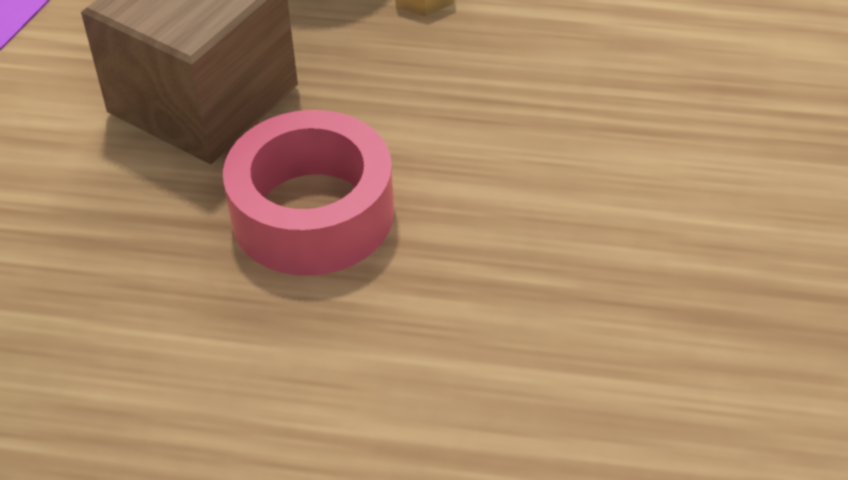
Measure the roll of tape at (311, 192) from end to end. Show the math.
Real span ≈ 4.6 cm
Edges: (227, 201), (392, 184)
Span in pixels = √((392 - 227)² + (201 - 184)²) = 166 px
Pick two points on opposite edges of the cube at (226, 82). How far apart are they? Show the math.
Real span ≈ 6.0 cm
Edges: (99, 82), (297, 82)
Span in pixels = 297 - 99 = 198 px
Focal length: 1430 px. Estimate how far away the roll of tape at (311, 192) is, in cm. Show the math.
Depth = focal length × real span / span in pixels = 1430 × 4.6 / 166 = 39.6 cm
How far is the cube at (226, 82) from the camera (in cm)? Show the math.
Depth = focal length × real span / span in pixels = 1430 × 6.0 / 198 = 43.3 cm
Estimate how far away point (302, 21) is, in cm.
47.4
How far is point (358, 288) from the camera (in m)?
0.40
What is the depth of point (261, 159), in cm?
41.0
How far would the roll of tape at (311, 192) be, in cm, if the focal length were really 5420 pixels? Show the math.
Depth = focal length × real span / span in pixels = 5420 × 4.6 / 166 = 150.2 cm
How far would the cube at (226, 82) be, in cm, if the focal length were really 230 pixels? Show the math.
Depth = focal length × real span / span in pixels = 230 × 6.0 / 198 = 7.0 cm
